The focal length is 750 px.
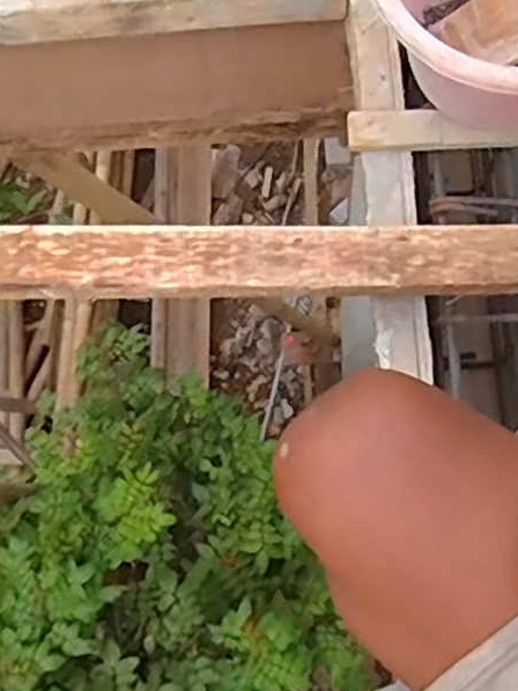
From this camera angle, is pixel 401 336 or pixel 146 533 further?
pixel 146 533

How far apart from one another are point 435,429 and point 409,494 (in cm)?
3.9

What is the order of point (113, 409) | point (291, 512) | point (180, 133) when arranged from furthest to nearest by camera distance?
point (113, 409), point (180, 133), point (291, 512)

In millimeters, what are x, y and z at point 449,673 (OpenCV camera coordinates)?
(104, 174, 422)

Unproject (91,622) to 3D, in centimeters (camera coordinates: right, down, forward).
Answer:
(-33.8, 56.2, 169.3)

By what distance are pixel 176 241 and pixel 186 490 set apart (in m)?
1.594

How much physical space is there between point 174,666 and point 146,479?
40.6cm

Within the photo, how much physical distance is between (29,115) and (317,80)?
449mm

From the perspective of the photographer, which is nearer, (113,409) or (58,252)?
(58,252)

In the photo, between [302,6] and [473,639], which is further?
[302,6]

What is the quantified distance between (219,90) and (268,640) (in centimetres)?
116.1

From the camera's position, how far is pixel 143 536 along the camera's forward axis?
1747 mm

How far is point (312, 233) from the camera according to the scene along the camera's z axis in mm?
702

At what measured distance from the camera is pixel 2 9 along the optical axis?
0.823 meters

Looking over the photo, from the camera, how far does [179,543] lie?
2.237 meters

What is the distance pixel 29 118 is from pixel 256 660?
1197 millimetres

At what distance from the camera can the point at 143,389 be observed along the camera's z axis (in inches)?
86.65

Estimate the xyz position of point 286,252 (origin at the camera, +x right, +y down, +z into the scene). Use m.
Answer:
(0.027, -0.089, 0.702)

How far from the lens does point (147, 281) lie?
701 millimetres

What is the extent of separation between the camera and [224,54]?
3.382 feet

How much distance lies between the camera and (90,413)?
2.208 m

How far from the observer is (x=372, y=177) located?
31.34 inches

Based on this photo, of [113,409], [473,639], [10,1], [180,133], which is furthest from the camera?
[113,409]
